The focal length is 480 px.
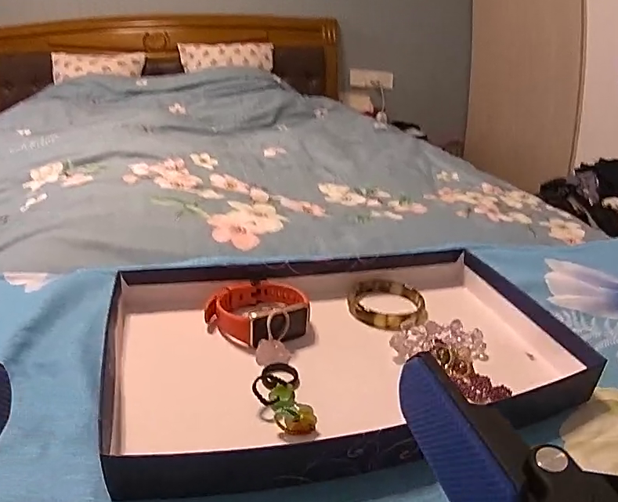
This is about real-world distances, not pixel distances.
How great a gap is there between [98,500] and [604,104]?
2.168 metres

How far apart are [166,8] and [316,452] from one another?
2.357 metres

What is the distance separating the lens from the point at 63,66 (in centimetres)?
188.1

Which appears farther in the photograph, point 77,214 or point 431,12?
point 431,12

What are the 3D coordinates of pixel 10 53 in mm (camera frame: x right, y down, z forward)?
(-1400, -960, 1857)

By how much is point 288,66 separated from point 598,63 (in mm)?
1471

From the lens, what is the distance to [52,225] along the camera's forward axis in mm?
580

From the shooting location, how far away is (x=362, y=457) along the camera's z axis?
8.48 inches

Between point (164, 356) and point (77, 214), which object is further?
point (77, 214)

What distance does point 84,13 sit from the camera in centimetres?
196.5

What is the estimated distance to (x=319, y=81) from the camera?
231.3 cm

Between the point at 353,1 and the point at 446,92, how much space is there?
761mm

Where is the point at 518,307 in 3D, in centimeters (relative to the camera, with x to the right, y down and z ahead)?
(16.8, 4.5, 35.6)

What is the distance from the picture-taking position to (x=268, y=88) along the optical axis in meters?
1.963

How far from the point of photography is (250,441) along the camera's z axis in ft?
0.776

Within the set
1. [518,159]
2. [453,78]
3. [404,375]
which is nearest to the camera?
[404,375]

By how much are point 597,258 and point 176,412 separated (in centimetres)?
49.5

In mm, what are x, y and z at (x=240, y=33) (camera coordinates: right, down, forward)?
(-298, -1043, 2138)

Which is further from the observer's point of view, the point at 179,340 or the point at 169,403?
the point at 179,340

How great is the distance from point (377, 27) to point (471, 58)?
0.632 m

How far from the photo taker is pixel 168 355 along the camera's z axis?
29.5 cm

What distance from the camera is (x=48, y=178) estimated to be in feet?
2.649

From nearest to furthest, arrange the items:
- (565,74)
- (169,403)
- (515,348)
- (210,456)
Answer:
1. (210,456)
2. (169,403)
3. (515,348)
4. (565,74)
